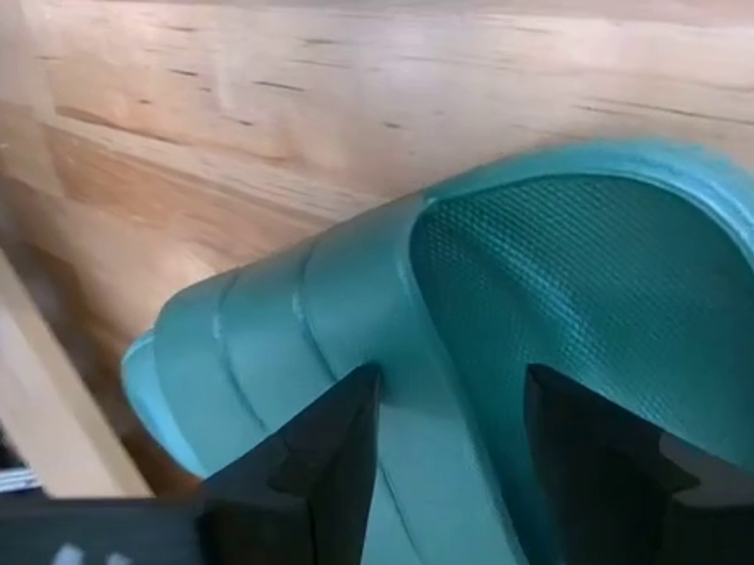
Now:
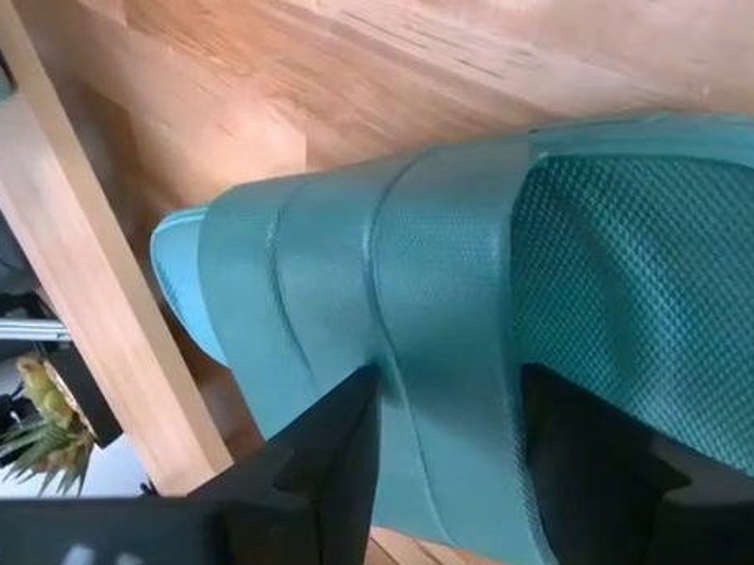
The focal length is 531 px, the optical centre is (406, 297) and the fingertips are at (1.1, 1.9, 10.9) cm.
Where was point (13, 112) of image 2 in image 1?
out of view
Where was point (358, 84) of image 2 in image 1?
[245, 226]
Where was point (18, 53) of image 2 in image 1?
out of view
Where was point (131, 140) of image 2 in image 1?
[79, 288]
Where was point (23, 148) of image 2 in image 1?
out of view
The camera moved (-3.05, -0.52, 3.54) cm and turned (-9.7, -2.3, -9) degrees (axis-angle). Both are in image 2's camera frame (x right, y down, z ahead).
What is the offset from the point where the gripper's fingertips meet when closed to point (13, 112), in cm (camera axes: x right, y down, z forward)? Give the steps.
Match in image 1: out of view, so can't triangulate
Estimated depth ≈ 23.4 cm
Right of the camera ≈ -17.6 cm
Down from the camera ≈ -8.3 cm
Offset = (right, down, depth) − fingertips = (-17.6, -8.3, 23.4) − (1.1, 1.9, 10.9) = (-18.7, -10.2, 12.5) cm
Between the fingers? no
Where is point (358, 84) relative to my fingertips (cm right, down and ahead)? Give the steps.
Match in image 1: (245, 226)
Lens distortion: small
Corrected for the turn = (245, 226) rotated by (9.7, 2.3, 9) degrees = (282, 109)
Shift in x = 282 − 358 = -76 px
Pixels from centre = 282 − 406 = -124 px
Depth = (focal length × move right − pixels from centre × move ahead) / shift = (531 × (-3.05) − (-124) × 3.54) / (-76) = (-1619.55 − (-438.96)) / (-76) = -1180.59 / (-76) = 15.5 cm
Right of the camera = (x − centre x) × depth / focal length = (358 − 406) × 15.5 / 531 = -1.4 cm
Down from the camera = (y − centre y) × depth / focal length = (84 − 297) × 15.5 / 531 = -6.2 cm
Offset = (right, down, depth) − fingertips = (-1.4, -6.2, 15.5) − (1.1, 1.9, 10.9) = (-2.5, -8.1, 4.6) cm
Between the fingers? no
